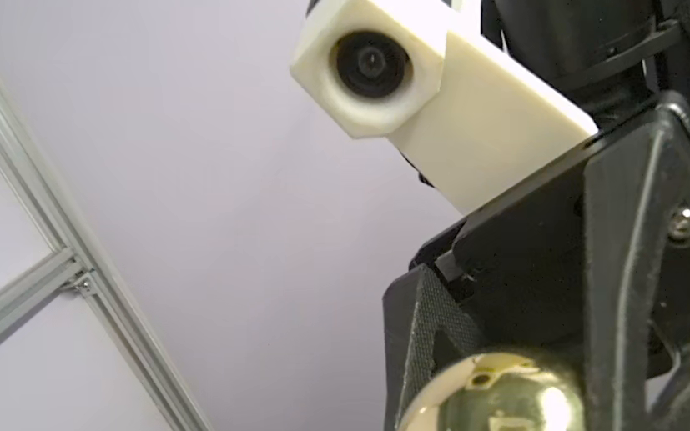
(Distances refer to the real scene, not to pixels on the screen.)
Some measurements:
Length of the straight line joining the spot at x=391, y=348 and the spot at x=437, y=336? ~0.014 m
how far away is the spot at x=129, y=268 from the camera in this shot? ~0.797 m
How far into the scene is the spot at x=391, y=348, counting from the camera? ~0.161 m
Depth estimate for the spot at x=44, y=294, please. ~0.725 m
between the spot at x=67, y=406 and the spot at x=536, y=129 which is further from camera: The spot at x=67, y=406
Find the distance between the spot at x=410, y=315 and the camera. ~0.159 m
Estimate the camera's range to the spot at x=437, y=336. ~0.156 m
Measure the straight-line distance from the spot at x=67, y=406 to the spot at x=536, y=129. ~0.741 m
